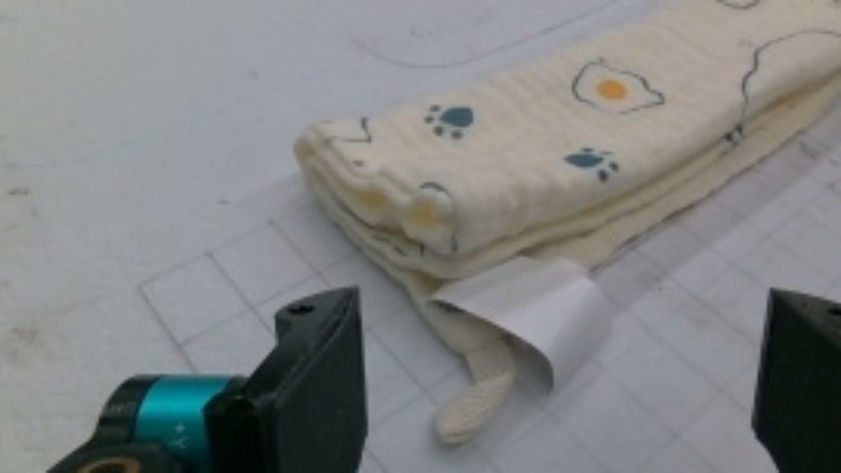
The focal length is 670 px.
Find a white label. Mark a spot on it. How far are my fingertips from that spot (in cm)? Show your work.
Where the fingertips would meet: at (555, 347), depth: about 11.4 cm
White label: at (539, 316), depth: about 16.3 cm
Forward = object depth - fingertip depth = 16.3 - 11.4 = 4.9 cm
Right of the fingertips: about 0.0 cm
Down from the fingertips: about -0.4 cm
Distance = sqrt(forward^2 + right^2 + down^2) = sqrt(4.9^2 + 0.0^2 + (-0.4)^2) = 4.9 cm
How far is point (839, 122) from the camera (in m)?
0.26
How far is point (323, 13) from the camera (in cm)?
26.8
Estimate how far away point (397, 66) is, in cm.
24.9
